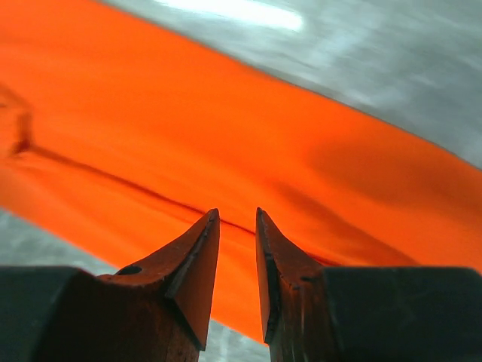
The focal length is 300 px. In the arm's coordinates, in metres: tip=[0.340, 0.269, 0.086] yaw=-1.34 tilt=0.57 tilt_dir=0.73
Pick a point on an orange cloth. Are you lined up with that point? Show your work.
Orange cloth: at (226, 128)
Going straight down, the gripper lands at: (267, 173)
Error right in the image ~ -0.029 m
Error up in the image ~ 0.029 m
Image right, in the arm's axes = (cos(yaw), sin(yaw)) = (cos(-1.34), sin(-1.34)) = (0.229, -0.973)
Image up, in the arm's axes = (-sin(yaw), cos(yaw)) = (0.973, 0.229)
Move = error right * image right + error up * image up = -0.029 * (0.229, -0.973) + 0.029 * (0.973, 0.229) = (0.022, 0.035) m
New position = tip + move = (0.340, 0.269) + (0.022, 0.035) = (0.362, 0.304) m
Distance to move = sqrt(0.022**2 + 0.035**2) = 0.041 m
Lined up (within 0.02 m)? 0.041 >= 0.02, so no
